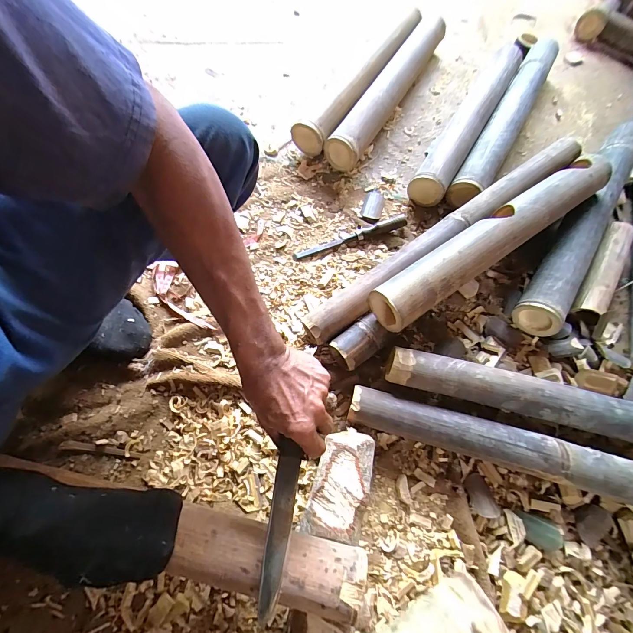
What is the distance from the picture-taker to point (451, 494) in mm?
472

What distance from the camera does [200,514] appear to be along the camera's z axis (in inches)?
15.25

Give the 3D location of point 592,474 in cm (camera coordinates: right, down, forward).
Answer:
(37.6, 21.5, 43.3)

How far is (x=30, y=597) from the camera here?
1.354ft

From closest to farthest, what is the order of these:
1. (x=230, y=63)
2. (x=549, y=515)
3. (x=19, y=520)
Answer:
(x=19, y=520) < (x=549, y=515) < (x=230, y=63)

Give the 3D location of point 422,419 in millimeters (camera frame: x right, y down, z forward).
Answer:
(154, 149, 461)

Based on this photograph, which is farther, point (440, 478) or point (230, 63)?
point (230, 63)

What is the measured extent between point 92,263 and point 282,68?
30.06 inches

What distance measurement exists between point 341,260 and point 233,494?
0.443 meters

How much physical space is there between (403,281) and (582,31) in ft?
3.719

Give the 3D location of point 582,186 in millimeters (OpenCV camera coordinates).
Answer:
(477, -233, 571)

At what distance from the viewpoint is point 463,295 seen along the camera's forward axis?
610 millimetres

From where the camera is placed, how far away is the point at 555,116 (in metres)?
0.816

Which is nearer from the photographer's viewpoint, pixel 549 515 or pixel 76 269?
pixel 76 269

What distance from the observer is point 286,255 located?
0.631m

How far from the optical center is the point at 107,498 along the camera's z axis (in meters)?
0.355

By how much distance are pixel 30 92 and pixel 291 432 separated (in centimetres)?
32.0

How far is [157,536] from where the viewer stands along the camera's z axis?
348mm

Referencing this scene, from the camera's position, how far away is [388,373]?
0.487 m

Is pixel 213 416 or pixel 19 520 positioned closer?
pixel 19 520

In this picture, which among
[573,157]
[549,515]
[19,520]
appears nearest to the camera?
[19,520]

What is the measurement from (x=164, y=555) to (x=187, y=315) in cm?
34.8

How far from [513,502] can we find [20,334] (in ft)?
2.171
